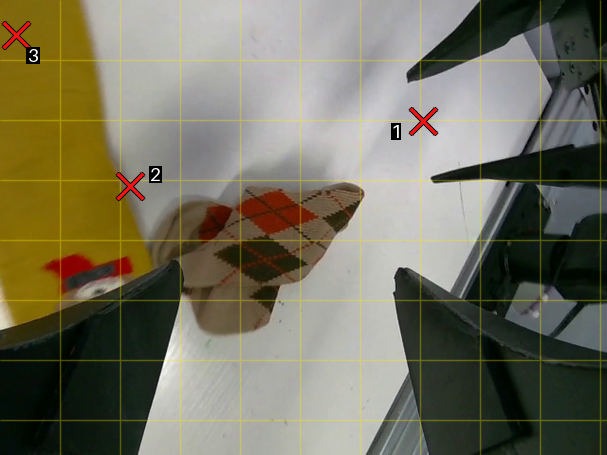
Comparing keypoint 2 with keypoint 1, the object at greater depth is keypoint 1.
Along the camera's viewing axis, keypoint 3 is 21.2 centimetres out.
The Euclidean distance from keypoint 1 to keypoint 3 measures 34.4 centimetres.
